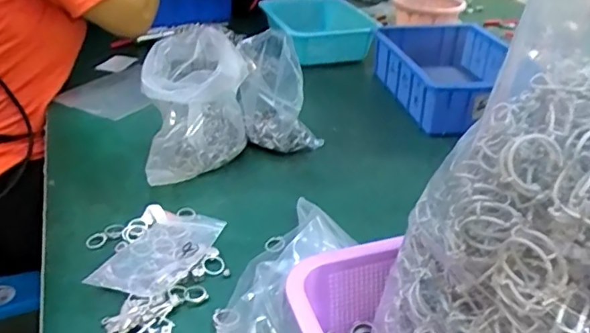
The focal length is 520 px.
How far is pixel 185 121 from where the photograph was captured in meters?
0.613

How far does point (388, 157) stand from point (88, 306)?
439 mm

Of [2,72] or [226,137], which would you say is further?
[2,72]

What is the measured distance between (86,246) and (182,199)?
0.115 metres

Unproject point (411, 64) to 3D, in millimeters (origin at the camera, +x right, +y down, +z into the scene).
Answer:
(187, -164, 838)

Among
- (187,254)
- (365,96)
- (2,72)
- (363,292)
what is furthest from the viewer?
(365,96)

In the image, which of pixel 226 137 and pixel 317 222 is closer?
pixel 317 222

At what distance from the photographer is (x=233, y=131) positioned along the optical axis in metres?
0.684

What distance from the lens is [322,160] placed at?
0.710m

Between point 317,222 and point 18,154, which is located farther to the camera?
point 18,154

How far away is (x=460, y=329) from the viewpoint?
0.902 ft

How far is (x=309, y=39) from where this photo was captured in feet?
3.087

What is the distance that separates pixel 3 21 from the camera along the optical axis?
26.74 inches

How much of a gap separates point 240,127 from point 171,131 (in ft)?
0.351

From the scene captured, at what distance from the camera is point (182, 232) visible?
20.49 inches

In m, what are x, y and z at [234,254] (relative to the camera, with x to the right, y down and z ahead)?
(-0.062, 0.090, 0.532)

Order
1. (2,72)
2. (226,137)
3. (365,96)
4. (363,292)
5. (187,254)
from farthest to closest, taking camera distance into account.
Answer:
(365,96) > (2,72) > (226,137) > (187,254) > (363,292)

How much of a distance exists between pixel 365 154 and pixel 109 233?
1.190 feet

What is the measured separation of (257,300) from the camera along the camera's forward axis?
432 mm

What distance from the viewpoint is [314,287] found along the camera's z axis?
392 millimetres

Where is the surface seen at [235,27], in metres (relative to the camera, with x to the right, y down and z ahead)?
(-0.137, -0.322, 1.204)

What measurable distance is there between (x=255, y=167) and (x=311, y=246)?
248 mm

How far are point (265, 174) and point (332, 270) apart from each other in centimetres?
27.6
